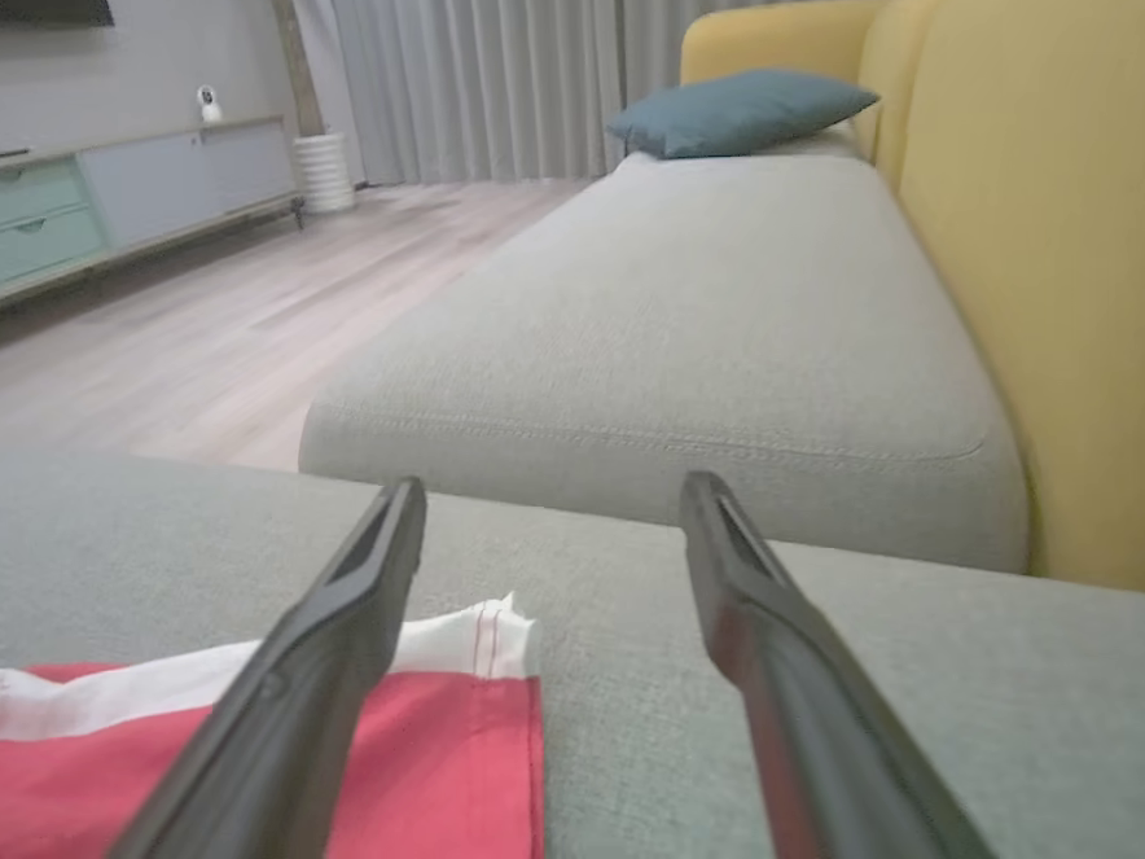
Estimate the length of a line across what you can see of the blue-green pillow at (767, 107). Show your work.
Actual size ≈ 51.8 cm
Edges: (624, 140), (857, 87)
Size in pixels = sqrt((857 - 624)^2 + (140 - 87)^2) = 239 px
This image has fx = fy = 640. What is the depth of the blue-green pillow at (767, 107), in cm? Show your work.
Distance from the camera = focal length * actual size / size in pixels = 640 * 51.8 / 239 = 138.7 cm
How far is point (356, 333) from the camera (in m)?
1.673
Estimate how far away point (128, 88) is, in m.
2.502
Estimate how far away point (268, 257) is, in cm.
257.4
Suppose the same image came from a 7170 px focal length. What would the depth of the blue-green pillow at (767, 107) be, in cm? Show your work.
Distance from the camera = focal length * actual size / size in pixels = 7170 * 51.8 / 239 = 1554.0 cm
